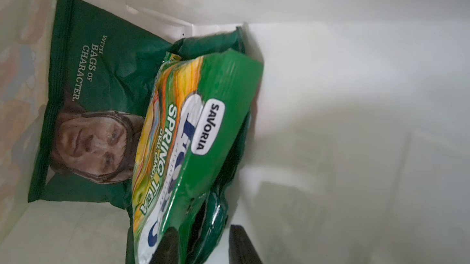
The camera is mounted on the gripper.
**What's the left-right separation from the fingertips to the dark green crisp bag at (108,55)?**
Left 9.0 cm

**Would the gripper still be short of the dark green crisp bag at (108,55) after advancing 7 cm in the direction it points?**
Yes

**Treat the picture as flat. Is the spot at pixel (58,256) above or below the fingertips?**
Below

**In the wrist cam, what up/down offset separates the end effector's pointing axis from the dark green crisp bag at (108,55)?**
Up 4.1 cm

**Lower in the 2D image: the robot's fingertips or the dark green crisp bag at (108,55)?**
The robot's fingertips

